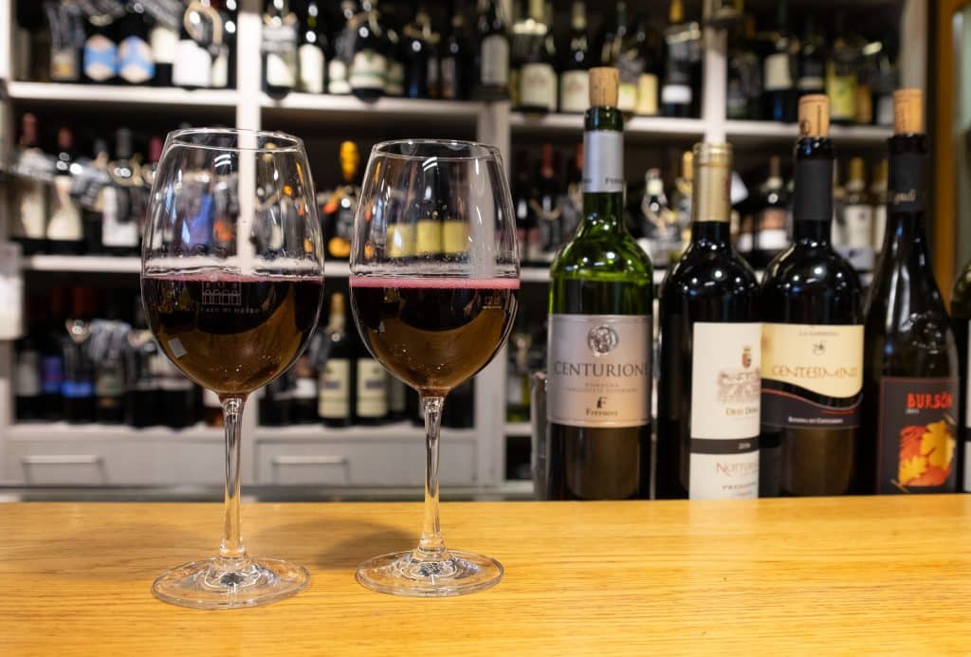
At full length, the glass of red wine at pixel (231,311) measures close to 0.24 m.
The longest measurement of the wine bottle at pixel (599,329) is around 0.29 m.
Edge to edge, the glass of red wine at pixel (231,311) spans 0.09 m.
Width-wise, the wine bottle at pixel (599,329) comes in at 0.07 m.
For the red wine in glass at pixel (231,323), the width is 0.08 m.
